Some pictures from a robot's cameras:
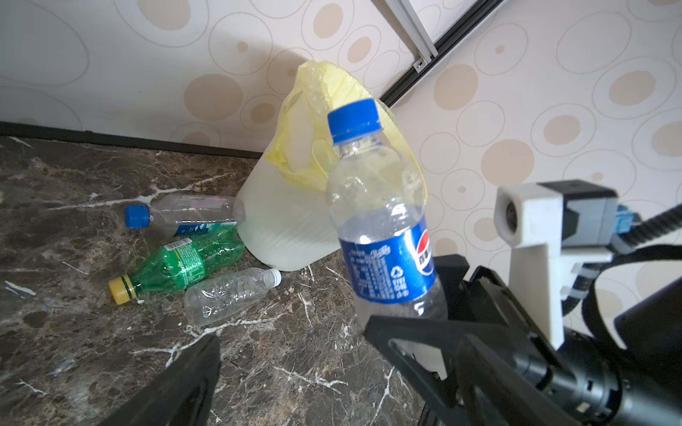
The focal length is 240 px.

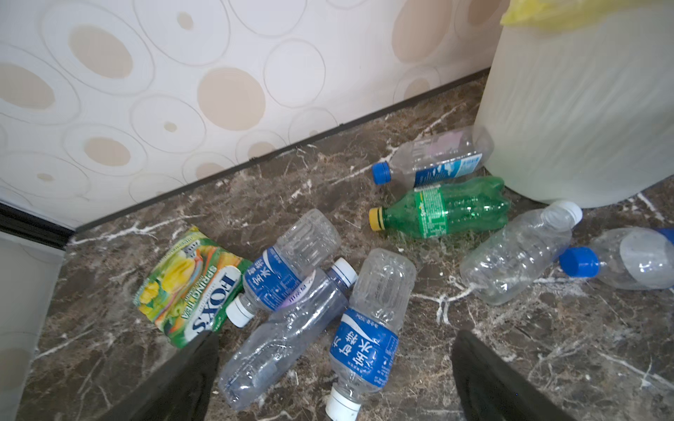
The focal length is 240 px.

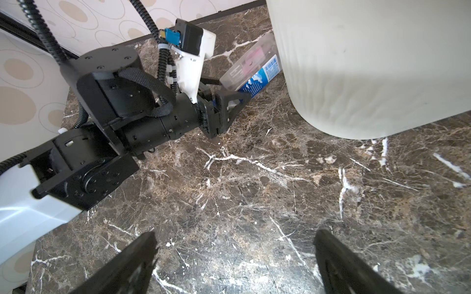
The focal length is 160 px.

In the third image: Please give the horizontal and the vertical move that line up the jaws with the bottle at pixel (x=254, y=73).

Right by 3.6 cm and up by 6.4 cm.

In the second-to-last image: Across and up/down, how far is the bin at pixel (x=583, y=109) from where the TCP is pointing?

Right by 22.6 cm and up by 6.9 cm.

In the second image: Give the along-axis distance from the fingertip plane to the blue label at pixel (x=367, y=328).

Approximately 9.7 cm.

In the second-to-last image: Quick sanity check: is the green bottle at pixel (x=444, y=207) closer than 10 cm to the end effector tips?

Nope.

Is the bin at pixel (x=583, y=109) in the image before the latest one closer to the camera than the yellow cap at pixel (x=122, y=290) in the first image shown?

Yep.

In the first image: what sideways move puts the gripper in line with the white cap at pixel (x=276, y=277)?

Left by 11.0 cm.

